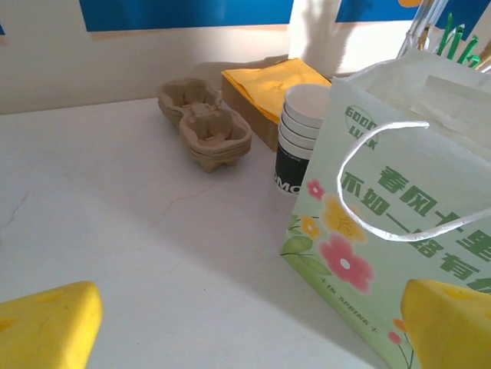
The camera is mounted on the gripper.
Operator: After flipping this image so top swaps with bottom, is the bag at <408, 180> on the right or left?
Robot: right
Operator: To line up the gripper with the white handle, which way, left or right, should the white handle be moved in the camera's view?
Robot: left
